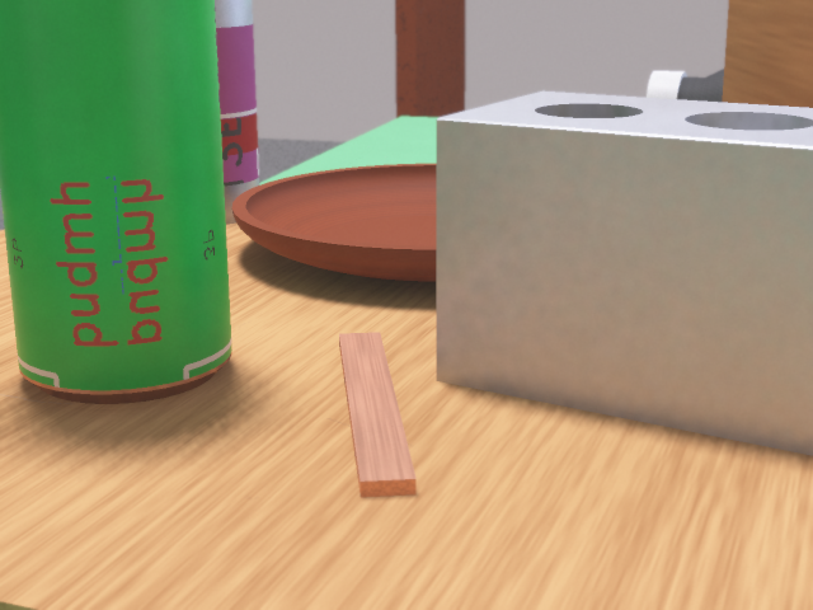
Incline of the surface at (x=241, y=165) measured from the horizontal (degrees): 90°
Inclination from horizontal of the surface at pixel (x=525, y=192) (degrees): 90°
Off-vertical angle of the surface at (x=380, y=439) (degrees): 90°
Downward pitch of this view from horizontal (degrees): 17°
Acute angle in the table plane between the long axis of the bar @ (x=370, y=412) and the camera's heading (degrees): 5°
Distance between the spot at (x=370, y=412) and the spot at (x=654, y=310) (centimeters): 6.7cm
